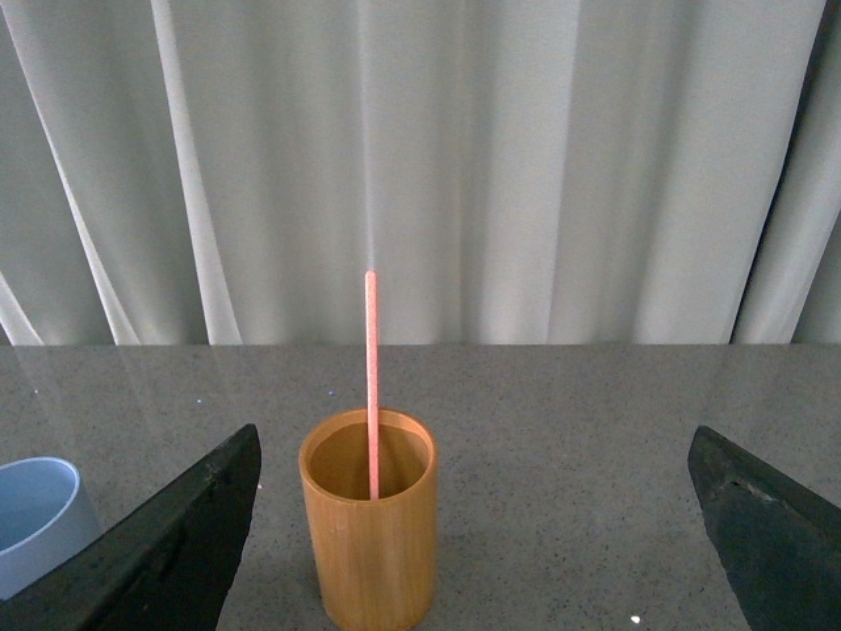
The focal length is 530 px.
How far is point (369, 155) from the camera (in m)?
0.53
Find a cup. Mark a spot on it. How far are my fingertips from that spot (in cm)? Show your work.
Where the fingertips would meet: at (461, 439), depth ≈ 10.0 cm
Cup: at (372, 544), depth ≈ 29.3 cm
Ahead = object depth − fingertip depth = 29.3 − 10.0 = 19.3 cm
Right of the fingertips ≈ -3.5 cm
Down from the fingertips ≈ 10.3 cm
Distance = √(ahead² + right² + down²) = √(19.3² + (-3.5)² + 10.3²) = 22.2 cm
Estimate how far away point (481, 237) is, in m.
0.61
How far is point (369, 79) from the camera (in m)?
0.49
